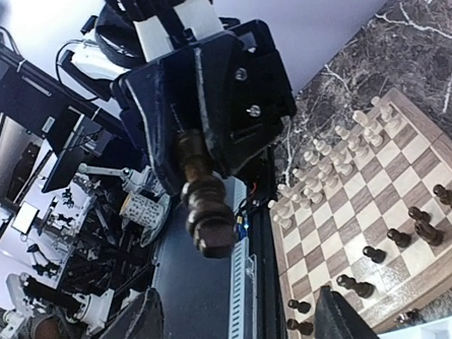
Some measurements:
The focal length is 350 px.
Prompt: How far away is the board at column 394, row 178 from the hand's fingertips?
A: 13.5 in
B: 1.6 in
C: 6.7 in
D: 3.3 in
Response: A

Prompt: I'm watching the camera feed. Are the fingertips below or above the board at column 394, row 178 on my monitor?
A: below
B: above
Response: A

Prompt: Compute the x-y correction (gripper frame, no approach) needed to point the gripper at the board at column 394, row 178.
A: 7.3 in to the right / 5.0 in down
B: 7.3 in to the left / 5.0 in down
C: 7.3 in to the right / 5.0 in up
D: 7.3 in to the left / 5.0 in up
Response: A

